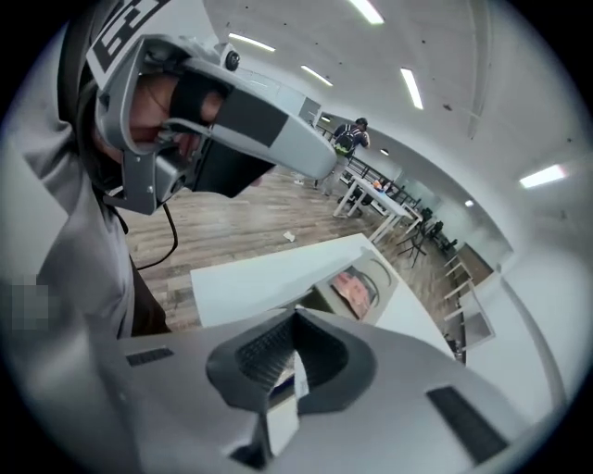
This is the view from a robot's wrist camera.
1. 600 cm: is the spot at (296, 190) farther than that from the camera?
No
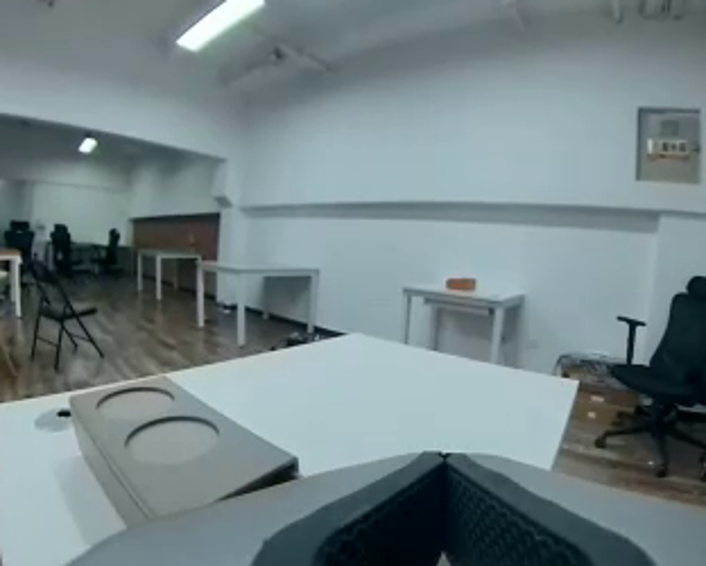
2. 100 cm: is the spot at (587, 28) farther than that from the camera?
Yes
